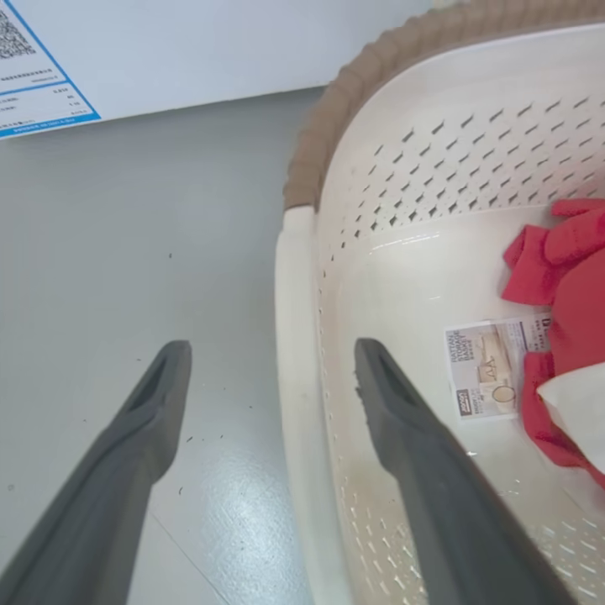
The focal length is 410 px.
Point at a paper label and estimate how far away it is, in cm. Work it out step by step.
Position in the image: (489, 345)
Edge pixels: (496, 320), (509, 417)
Apparent size = √((509 − 496)² + (417 − 320)²) = 98 px
True size ≈ 5.8 cm
Distance = focal length × true size / apparent size = 410 × 5.8 / 98 = 24.3 cm
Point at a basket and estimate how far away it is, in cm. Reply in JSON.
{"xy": [512, 106], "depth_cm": 16.1}
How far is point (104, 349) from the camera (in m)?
0.256
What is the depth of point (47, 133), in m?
0.271
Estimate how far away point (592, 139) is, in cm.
18.6
